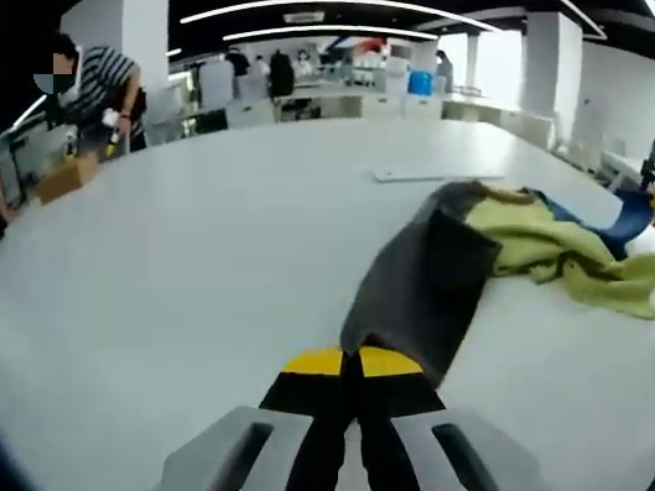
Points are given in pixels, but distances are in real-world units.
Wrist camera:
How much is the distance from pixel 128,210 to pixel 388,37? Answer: Somewhere around 664.1 cm.
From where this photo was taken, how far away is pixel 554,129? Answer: 211.4 cm.
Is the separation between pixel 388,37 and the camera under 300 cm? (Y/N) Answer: N
